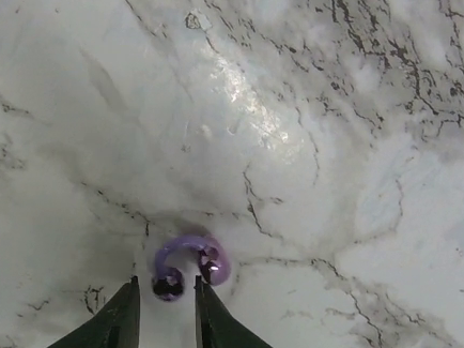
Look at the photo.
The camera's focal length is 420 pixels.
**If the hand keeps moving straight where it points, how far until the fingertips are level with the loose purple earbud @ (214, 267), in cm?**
1.0cm

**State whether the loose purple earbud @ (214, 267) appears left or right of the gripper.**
Right

